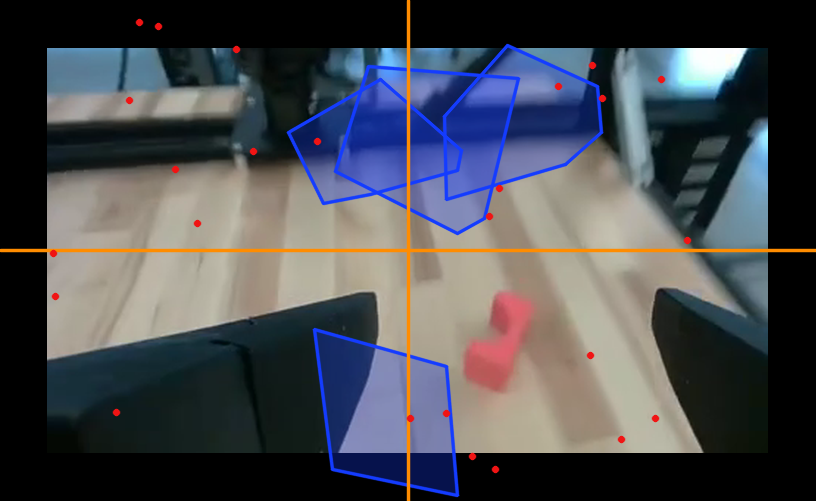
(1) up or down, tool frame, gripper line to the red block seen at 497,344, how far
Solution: Down by 12.4cm
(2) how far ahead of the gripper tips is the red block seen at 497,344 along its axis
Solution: 17.4cm
